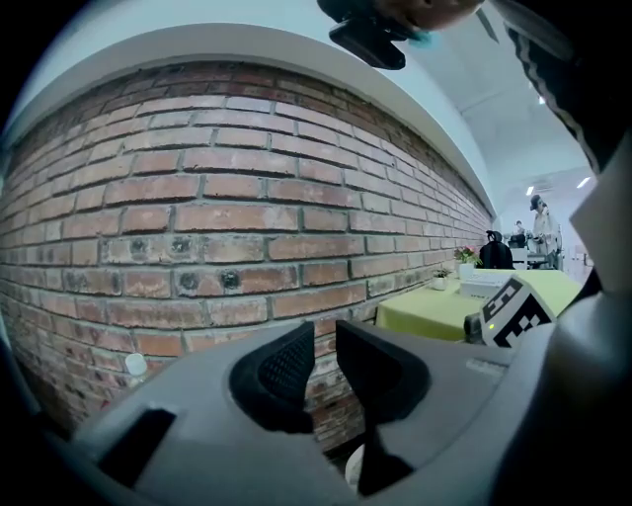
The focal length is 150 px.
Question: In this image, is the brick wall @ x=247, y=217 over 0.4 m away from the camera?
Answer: no

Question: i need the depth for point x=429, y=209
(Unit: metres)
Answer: Close to 0.541 m.

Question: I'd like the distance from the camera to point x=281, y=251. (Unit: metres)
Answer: The depth is 0.283 m.

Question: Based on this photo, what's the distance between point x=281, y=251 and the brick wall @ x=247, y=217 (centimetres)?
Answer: Just about 9.1 cm.

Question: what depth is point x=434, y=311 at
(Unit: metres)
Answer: Approximately 0.271 m.

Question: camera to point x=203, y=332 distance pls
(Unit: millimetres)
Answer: Approximately 212 mm.

